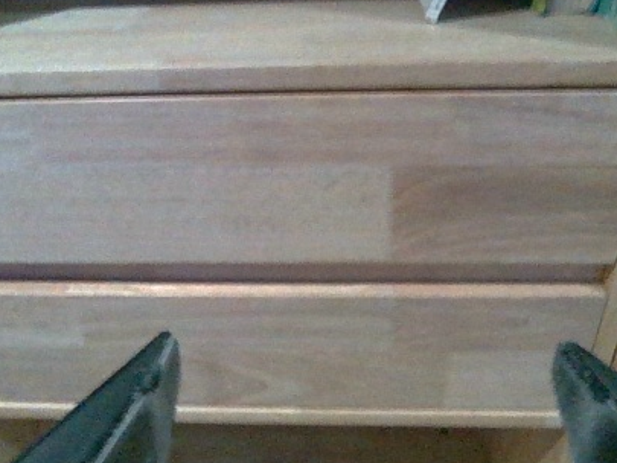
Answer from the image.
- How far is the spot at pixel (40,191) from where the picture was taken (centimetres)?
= 43.8
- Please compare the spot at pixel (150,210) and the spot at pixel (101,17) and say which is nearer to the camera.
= spot at pixel (150,210)
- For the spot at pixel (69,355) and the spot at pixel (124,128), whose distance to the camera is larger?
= spot at pixel (69,355)
